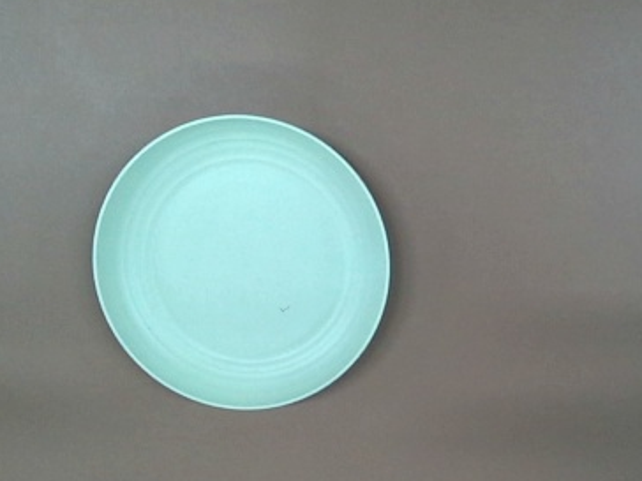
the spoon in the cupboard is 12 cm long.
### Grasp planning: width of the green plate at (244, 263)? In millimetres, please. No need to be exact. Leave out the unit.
228

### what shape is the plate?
it's round.

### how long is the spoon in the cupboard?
the spoon is 12 cm long.

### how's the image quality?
a bit soft and grainy

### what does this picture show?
a pale mint green plate sits on a plain grey-brown surface, with a tiny dark mark on the plate.

